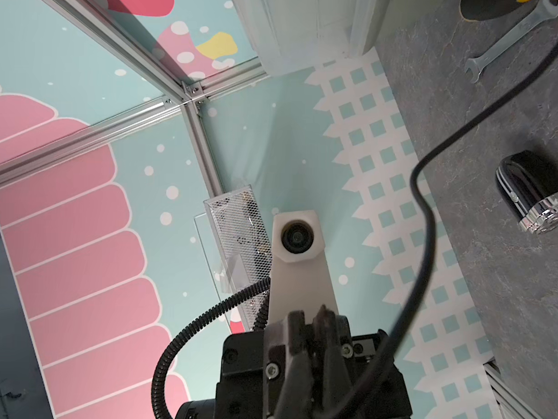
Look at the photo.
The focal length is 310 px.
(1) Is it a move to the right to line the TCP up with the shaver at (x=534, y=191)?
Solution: Yep
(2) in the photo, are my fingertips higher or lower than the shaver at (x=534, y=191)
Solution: Lower
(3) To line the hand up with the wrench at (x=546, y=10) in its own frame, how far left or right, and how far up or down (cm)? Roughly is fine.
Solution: Right: 17 cm and up: 11 cm
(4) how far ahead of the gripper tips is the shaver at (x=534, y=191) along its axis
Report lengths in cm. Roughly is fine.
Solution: 19 cm
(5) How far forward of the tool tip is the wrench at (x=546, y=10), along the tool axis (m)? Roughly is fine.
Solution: 0.20 m
